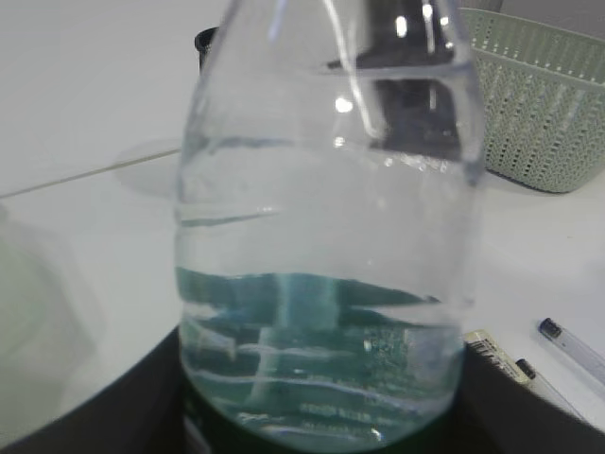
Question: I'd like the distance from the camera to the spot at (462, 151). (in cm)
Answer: 39.4 cm

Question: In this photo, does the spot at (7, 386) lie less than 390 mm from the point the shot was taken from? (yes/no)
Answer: yes

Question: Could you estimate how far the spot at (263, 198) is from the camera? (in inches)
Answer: 11.5 in

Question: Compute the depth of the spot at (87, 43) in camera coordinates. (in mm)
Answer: 561 mm

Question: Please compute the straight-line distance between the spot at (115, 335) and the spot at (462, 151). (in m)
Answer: 0.302 m

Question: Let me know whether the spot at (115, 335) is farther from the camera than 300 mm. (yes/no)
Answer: no

